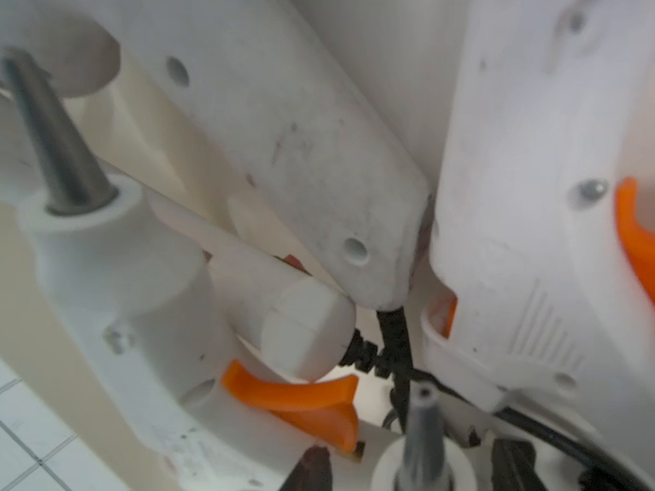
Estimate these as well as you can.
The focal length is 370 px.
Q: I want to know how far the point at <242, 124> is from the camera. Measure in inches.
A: Around 3.2 inches.
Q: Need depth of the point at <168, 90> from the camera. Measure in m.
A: Around 0.089 meters.
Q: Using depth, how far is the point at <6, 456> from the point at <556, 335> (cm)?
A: Around 60.9 centimeters.
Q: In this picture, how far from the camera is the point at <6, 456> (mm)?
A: Around 485 millimeters.
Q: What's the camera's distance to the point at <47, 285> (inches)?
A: Around 3.2 inches.
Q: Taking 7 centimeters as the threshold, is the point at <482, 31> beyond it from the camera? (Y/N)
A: N.
